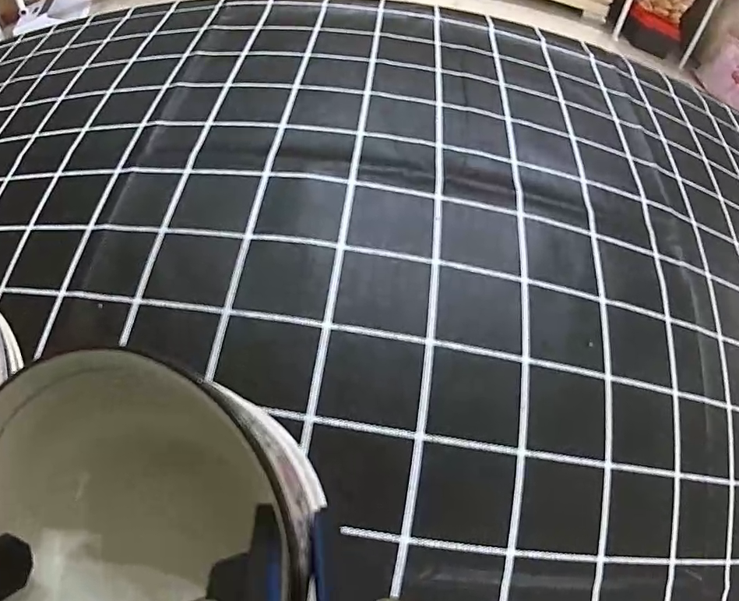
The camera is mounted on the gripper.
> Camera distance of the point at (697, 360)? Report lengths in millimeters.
245 millimeters from the camera.
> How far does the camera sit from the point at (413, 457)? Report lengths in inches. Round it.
8 inches, roughly.
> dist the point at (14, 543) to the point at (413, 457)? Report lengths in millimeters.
Looks like 164 millimeters.
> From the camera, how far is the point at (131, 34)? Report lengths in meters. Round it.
I'd estimate 0.37 meters.
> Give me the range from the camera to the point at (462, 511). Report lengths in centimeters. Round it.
The depth is 19 centimeters.
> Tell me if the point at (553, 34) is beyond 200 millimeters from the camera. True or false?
true
